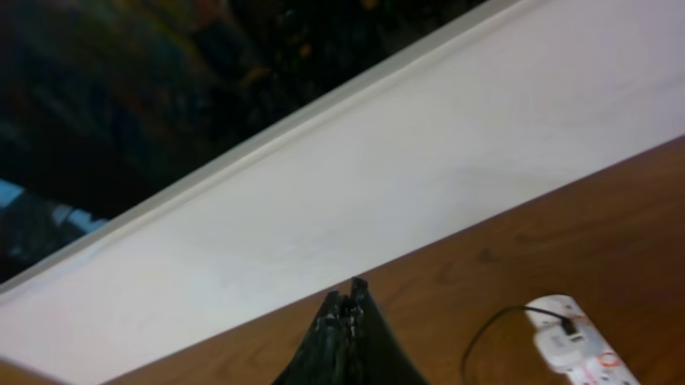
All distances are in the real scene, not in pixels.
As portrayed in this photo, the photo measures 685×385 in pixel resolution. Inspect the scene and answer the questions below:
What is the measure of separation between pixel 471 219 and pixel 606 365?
12.84 inches

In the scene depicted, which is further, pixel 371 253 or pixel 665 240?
pixel 371 253

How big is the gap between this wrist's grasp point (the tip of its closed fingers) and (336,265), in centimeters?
66.5

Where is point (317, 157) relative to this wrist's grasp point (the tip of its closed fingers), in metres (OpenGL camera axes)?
(-0.037, 0.092, -0.500)

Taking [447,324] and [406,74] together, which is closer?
[406,74]

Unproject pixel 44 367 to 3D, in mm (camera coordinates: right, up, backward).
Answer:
(-744, -446, -870)

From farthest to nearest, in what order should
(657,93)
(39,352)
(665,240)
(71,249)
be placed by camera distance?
(39,352) → (71,249) → (657,93) → (665,240)

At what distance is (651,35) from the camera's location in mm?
529

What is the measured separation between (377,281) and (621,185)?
0.479 m

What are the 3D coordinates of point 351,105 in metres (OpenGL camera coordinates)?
(0.019, 0.136, -0.552)

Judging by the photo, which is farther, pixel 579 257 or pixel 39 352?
pixel 39 352

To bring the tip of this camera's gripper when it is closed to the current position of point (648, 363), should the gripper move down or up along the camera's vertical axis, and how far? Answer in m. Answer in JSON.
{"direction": "down", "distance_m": 0.181}

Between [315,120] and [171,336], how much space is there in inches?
26.02

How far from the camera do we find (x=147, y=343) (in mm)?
854

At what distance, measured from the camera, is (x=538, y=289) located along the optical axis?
55.8 cm

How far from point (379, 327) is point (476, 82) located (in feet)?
1.836

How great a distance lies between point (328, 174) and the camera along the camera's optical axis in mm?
616

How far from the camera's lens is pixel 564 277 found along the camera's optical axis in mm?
550

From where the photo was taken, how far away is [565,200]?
0.643 metres

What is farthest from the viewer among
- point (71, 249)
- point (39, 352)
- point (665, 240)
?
point (39, 352)

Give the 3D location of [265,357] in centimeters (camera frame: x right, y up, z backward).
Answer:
(-15.6, -35.5, -73.5)

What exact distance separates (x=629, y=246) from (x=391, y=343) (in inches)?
25.32

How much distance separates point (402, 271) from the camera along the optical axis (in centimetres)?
71.4

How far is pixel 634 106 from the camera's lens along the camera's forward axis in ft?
1.958

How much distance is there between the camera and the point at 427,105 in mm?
563

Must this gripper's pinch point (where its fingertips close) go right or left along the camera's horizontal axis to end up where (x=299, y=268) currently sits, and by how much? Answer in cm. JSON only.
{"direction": "left", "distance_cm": 8.5}

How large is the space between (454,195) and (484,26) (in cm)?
29.9
